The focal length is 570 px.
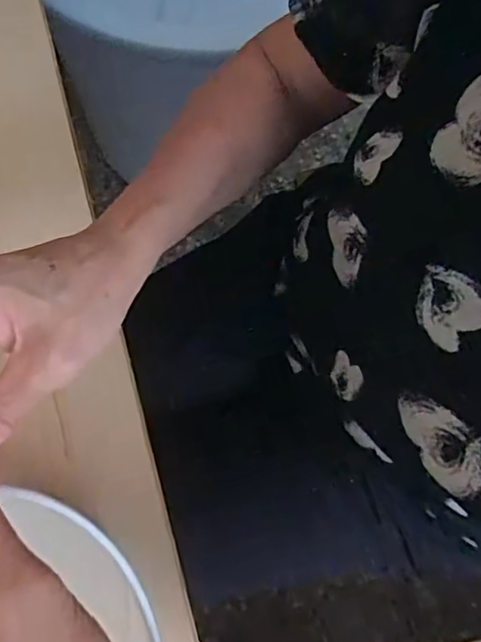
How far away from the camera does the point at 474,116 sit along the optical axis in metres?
0.260

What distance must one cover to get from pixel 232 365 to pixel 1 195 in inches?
9.42

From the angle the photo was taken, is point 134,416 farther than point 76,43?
No

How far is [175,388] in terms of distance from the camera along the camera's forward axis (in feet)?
1.599

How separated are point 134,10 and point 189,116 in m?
0.317

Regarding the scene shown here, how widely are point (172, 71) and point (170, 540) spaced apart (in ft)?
1.474

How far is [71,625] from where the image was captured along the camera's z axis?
20.4 cm

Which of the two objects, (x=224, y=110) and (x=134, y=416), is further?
(x=134, y=416)

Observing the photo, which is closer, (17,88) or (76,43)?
(17,88)

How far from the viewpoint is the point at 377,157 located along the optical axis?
1.040ft

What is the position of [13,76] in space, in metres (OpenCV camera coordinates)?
(-0.197, -0.212, 0.457)

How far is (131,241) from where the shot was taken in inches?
10.81

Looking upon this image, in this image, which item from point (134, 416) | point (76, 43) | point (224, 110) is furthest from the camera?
point (76, 43)

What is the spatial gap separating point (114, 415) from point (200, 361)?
0.091 m

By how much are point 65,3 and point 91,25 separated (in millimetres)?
34

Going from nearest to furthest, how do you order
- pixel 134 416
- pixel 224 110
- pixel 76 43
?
pixel 224 110 → pixel 134 416 → pixel 76 43

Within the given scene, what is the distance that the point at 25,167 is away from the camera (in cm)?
46.0

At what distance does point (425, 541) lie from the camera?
0.470m

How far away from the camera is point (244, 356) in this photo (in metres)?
0.495

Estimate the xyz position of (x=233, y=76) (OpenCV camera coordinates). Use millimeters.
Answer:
(-5, -167, 369)

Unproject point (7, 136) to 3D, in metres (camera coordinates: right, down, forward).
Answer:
(-0.198, -0.157, 0.456)

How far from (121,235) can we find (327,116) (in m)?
0.215

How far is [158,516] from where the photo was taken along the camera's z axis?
0.427 m
